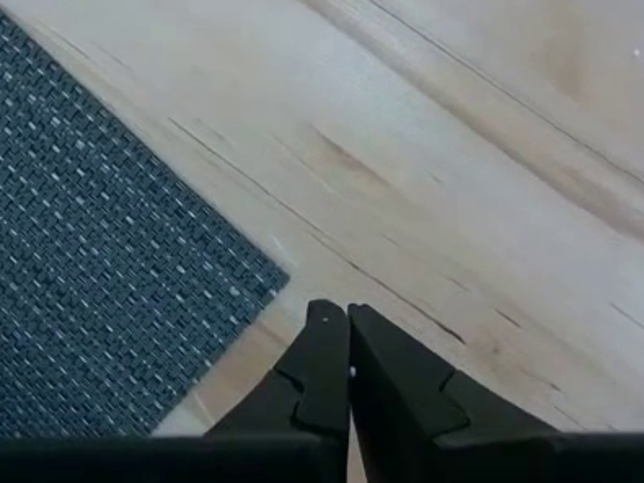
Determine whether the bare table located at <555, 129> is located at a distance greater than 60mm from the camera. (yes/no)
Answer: yes
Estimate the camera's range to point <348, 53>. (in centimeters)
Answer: It's 13.9cm away.
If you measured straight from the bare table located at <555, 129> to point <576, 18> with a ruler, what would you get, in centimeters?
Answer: I'd say 2.7cm.
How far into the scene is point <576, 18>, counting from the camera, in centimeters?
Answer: Depth: 13.1cm.
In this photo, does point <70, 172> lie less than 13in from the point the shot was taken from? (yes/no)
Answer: yes
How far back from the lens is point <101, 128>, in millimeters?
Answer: Its depth is about 150mm.
